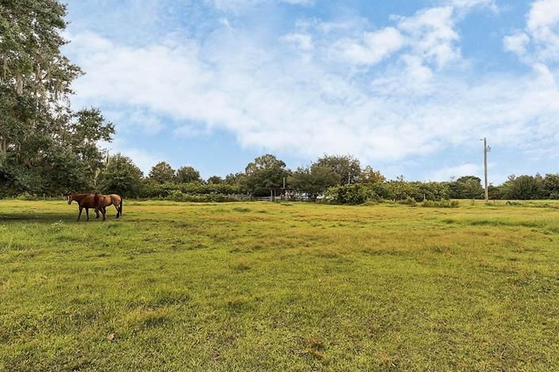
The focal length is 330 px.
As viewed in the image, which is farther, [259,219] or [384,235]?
[259,219]

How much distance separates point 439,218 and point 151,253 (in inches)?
532

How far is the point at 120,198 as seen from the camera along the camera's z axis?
15.1 metres

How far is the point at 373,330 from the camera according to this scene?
161 inches

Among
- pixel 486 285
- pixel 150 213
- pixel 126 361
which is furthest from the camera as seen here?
pixel 150 213

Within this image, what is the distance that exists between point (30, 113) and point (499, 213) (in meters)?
24.4

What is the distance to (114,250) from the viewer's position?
7.99 meters

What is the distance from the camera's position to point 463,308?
15.8ft

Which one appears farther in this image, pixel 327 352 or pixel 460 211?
pixel 460 211

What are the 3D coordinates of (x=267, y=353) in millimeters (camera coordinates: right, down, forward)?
(-134, 1814, 3525)

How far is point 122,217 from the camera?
584 inches

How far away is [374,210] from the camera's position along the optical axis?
2307 cm

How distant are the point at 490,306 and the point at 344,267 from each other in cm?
266

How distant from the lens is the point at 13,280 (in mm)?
5505

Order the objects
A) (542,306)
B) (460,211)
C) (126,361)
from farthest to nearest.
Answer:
(460,211)
(542,306)
(126,361)

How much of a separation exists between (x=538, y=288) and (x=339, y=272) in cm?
339

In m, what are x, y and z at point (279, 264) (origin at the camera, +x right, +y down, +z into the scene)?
(0.00, 1.69, 7.03)

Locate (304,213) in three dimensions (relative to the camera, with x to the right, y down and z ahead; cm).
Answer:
(146, 166, 1945)

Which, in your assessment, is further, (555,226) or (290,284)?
(555,226)

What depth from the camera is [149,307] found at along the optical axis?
15.1ft

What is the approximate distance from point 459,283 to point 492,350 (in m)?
2.45

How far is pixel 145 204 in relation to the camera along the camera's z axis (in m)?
31.2

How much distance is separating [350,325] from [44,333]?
12.2 feet
